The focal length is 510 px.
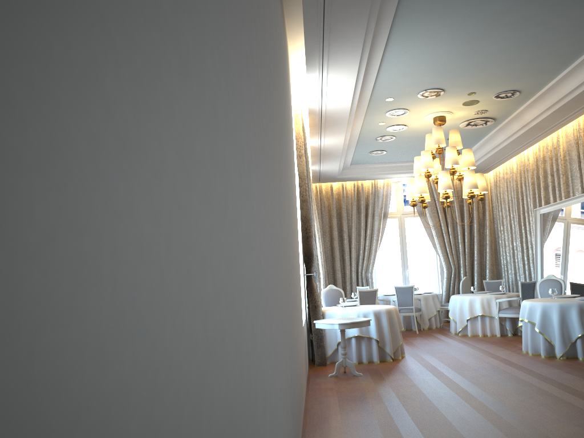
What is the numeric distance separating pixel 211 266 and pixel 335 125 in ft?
27.0

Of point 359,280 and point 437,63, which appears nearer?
point 437,63

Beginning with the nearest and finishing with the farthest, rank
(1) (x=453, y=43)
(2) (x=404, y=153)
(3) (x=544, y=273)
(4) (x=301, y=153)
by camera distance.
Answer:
(1) (x=453, y=43)
(4) (x=301, y=153)
(3) (x=544, y=273)
(2) (x=404, y=153)

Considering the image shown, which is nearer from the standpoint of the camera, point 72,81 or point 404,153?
point 72,81

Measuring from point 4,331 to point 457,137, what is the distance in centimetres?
981

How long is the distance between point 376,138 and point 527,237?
4.46 metres

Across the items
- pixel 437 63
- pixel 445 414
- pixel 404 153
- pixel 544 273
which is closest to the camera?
pixel 445 414

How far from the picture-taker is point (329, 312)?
27.0ft

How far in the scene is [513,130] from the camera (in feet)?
33.9

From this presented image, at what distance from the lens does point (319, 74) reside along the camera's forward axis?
6724 mm

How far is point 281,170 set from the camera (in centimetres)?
361

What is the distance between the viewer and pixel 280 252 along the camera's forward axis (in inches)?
120

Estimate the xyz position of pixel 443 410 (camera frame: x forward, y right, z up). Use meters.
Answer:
(5.04, 1.52, -1.91)

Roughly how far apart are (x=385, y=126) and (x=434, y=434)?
6.94m

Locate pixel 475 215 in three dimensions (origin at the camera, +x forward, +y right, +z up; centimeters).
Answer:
(1412, 513, 10)

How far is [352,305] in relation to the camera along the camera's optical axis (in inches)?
357

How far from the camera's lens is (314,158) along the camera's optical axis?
11478mm

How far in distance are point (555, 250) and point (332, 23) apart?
729 centimetres

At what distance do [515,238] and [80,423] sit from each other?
13.7 metres

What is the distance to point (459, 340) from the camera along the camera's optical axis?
399 inches

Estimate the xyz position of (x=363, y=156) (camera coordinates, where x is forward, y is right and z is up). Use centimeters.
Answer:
(1260, 177, 156)

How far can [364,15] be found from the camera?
5.25 meters

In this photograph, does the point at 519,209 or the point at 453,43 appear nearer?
the point at 453,43
